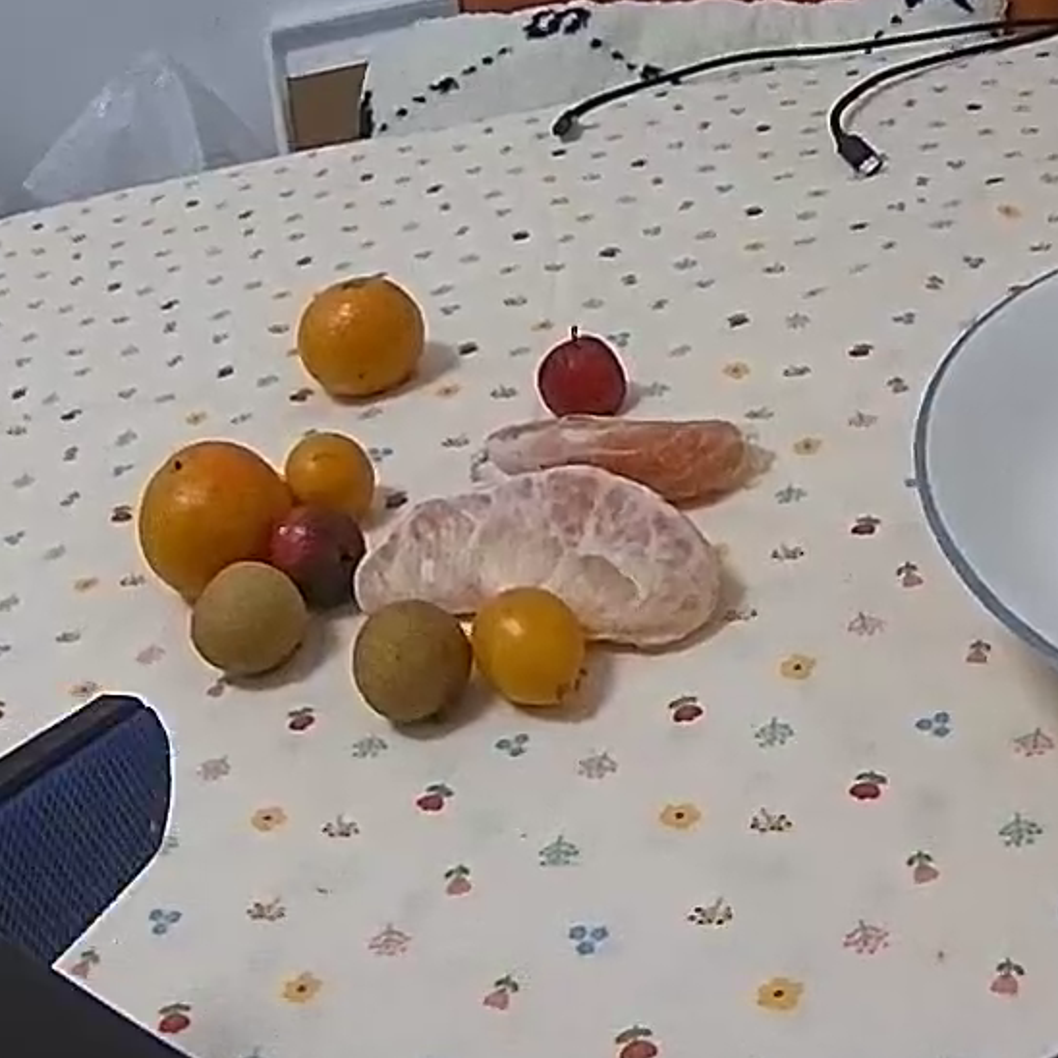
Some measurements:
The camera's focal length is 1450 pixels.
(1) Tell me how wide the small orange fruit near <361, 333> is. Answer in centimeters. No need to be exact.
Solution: 4
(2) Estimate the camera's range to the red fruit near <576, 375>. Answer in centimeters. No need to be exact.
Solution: 41
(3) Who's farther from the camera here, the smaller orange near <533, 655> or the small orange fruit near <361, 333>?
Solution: small orange fruit
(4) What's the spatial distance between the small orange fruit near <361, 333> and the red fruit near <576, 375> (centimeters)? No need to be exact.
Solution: 7
